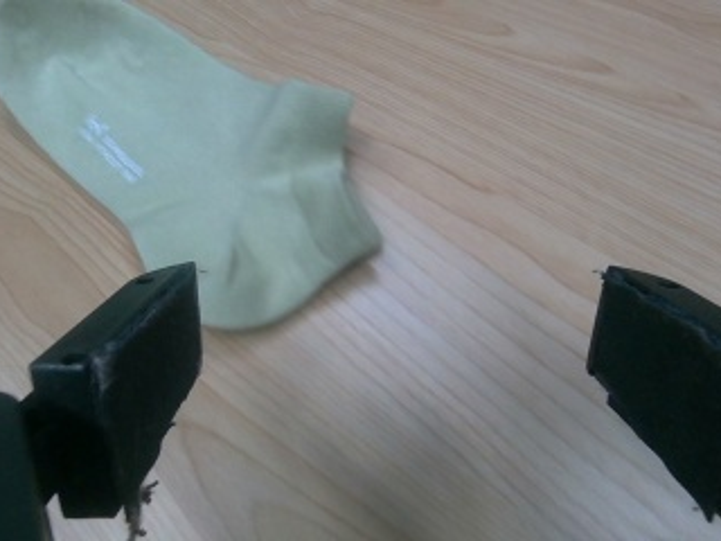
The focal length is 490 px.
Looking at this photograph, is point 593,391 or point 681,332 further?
point 593,391

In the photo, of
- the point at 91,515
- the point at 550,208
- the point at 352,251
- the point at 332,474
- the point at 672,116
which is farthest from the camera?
the point at 672,116

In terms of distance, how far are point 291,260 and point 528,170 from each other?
0.322ft

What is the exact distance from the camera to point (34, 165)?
196 mm

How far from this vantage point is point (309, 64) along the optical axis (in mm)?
227

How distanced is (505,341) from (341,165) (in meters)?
0.080

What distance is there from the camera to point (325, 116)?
6.65 inches

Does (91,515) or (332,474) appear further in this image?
(332,474)

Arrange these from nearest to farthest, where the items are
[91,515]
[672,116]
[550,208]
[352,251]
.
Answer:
[91,515] < [352,251] < [550,208] < [672,116]

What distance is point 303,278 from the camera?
15.4 cm

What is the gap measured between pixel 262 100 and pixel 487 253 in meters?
0.099

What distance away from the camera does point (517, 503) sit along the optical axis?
0.126 meters

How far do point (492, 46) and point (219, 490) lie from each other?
0.218 metres

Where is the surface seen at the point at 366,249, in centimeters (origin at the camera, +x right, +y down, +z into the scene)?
(0.2, -0.7, 15.9)

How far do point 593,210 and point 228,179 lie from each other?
13.1 centimetres

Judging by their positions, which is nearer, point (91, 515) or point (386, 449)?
point (91, 515)

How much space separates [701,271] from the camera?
163mm

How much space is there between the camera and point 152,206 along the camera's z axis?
0.563ft

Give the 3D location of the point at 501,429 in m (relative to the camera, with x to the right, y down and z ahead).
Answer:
(0.039, 0.044, 0.136)

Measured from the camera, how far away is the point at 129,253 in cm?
17.0

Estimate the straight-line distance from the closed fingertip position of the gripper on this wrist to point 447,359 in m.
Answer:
0.045

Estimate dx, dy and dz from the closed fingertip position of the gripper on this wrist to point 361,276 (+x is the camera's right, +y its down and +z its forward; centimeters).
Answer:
(-0.5, -0.5, 5.1)

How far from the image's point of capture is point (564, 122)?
0.202 meters

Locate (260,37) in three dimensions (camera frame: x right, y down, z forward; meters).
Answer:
(-0.050, -0.116, 0.240)

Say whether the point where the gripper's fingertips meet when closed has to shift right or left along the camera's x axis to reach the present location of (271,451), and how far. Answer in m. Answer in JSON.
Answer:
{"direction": "left", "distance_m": 0.030}

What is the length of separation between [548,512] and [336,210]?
4.09 inches

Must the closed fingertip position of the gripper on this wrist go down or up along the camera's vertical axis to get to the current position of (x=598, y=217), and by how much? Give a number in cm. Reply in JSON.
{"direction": "up", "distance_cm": 2.5}
